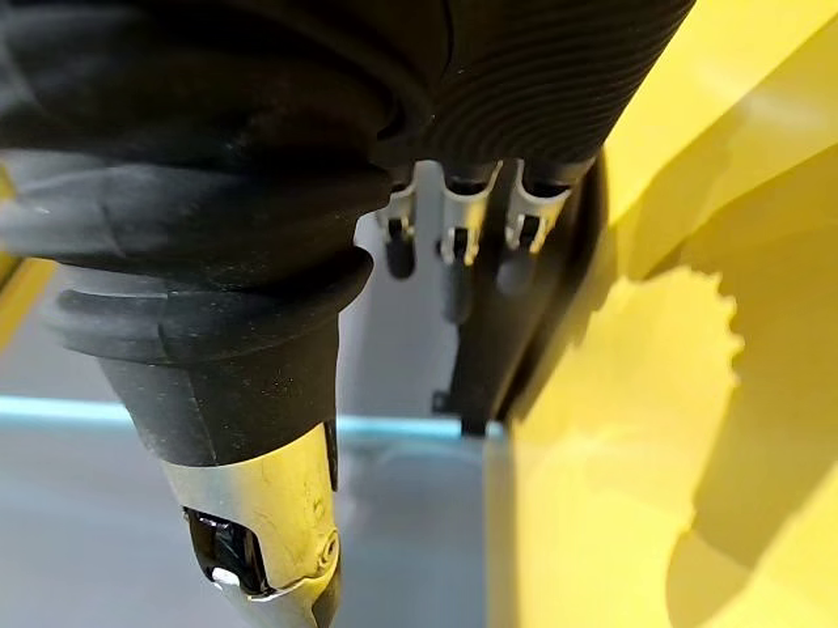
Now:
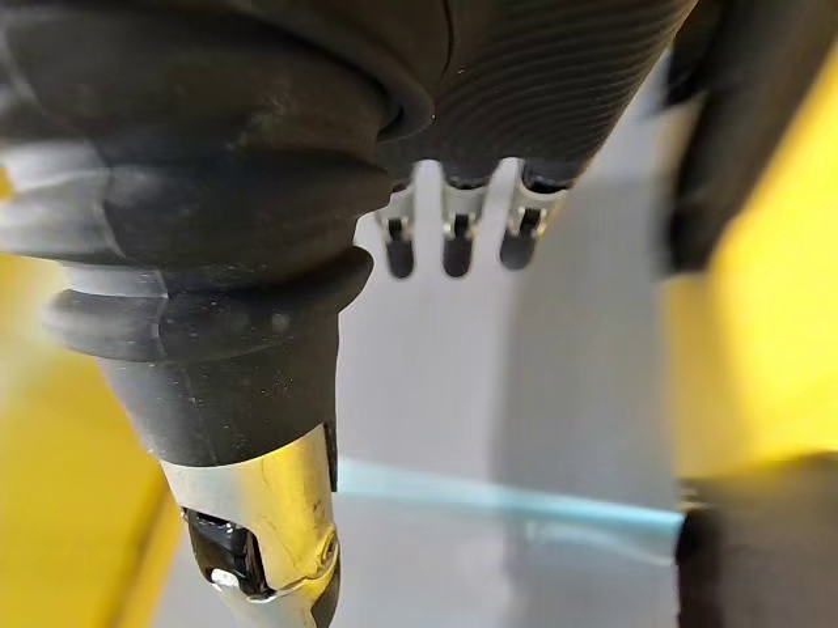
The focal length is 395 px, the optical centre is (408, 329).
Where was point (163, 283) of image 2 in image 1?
on the gripper
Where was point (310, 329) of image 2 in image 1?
on the gripper
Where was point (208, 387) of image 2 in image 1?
on the gripper
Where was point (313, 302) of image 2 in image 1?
on the gripper
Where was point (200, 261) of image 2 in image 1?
on the gripper
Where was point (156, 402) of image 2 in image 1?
on the gripper
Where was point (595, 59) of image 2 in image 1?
on the gripper
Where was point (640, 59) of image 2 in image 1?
on the gripper
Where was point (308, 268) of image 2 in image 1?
on the gripper
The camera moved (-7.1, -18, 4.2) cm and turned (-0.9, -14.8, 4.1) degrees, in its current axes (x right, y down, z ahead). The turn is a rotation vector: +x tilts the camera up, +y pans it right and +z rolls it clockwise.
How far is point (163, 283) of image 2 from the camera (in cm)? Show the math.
Match in image 1: it moves with the camera, so can't triangulate
Depth ≈ 5.2 cm
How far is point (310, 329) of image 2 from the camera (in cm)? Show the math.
Match in image 1: it moves with the camera, so can't triangulate
Depth ≈ 6.3 cm
